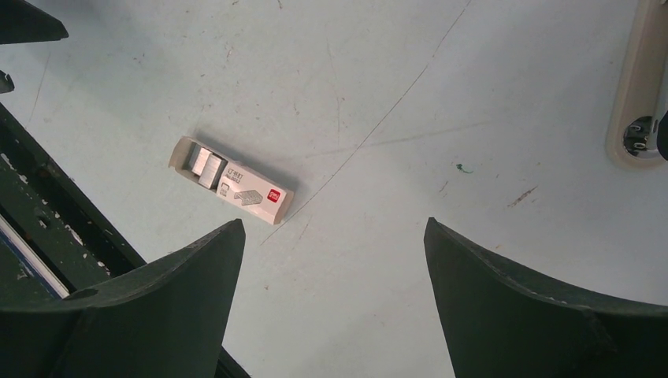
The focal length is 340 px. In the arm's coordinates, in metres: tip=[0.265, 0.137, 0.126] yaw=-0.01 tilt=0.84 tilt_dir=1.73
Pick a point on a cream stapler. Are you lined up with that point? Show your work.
Cream stapler: at (640, 87)
Where the gripper would land if it went straight down: (362, 201)
Error right in the image: about 0.181 m
Error up in the image: about 0.079 m
Image right, in the arm's axes = (cos(yaw), sin(yaw)) = (cos(-0.01), sin(-0.01)) = (1.000, -0.010)
Image up, in the arm's axes = (-sin(yaw), cos(yaw)) = (0.010, 1.000)
Move = error right * image right + error up * image up = 0.181 * (1.000, -0.010) + 0.079 * (0.010, 1.000) = (0.182, 0.077) m
Target = tip + move = (0.265, 0.137) + (0.182, 0.077) = (0.447, 0.214) m
Length of the move = sqrt(0.182^2 + 0.077^2) = 0.198 m
Lined up (within 0.02 m)? 0.198 >= 0.02, so no
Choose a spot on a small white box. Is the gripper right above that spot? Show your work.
Small white box: at (236, 183)
Where the gripper would land if it went straight down: (362, 201)
Error right in the image: about -0.094 m
Error up in the image: about 0.014 m
Image right, in the arm's axes = (cos(yaw), sin(yaw)) = (cos(-0.01), sin(-0.01)) = (1.000, -0.010)
Image up, in the arm's axes = (-sin(yaw), cos(yaw)) = (0.010, 1.000)
Move = error right * image right + error up * image up = -0.094 * (1.000, -0.010) + 0.014 * (0.010, 1.000) = (-0.094, 0.015) m
Target = tip + move = (0.265, 0.137) + (-0.094, 0.015) = (0.171, 0.152) m
Length of the move = sqrt((-0.094)^2 + 0.015^2) = 0.095 m
Lined up (within 0.02 m)? 0.095 >= 0.02, so no
